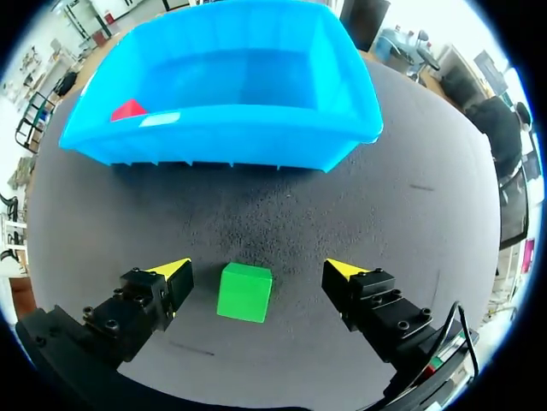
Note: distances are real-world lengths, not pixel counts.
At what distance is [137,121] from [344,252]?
6.22 inches

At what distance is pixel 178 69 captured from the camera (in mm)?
155

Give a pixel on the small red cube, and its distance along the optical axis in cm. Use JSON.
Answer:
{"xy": [129, 110], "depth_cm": 11.2}

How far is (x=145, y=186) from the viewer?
0.446 feet

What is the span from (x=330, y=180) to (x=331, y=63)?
9.3cm

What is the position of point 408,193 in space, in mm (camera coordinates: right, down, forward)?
(136, -6, 131)

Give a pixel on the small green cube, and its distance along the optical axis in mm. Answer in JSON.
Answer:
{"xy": [245, 292], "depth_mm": 94}

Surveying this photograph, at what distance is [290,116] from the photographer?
0.066m

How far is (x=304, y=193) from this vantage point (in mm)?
132

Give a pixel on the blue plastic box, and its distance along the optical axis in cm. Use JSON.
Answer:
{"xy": [214, 141], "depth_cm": 9.8}

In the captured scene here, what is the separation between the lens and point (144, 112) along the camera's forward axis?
0.443ft

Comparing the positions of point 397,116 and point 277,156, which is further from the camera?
point 397,116

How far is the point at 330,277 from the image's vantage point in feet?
0.319

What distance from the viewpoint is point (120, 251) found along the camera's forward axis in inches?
4.95

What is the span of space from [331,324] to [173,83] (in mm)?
279

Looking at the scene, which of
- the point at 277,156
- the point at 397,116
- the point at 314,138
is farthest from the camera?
the point at 397,116

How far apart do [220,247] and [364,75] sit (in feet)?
0.480

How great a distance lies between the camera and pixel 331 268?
0.321 feet

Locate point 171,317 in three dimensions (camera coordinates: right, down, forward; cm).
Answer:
(-4.5, 5.8, 6.7)

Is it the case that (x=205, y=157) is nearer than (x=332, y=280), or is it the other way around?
(x=332, y=280)
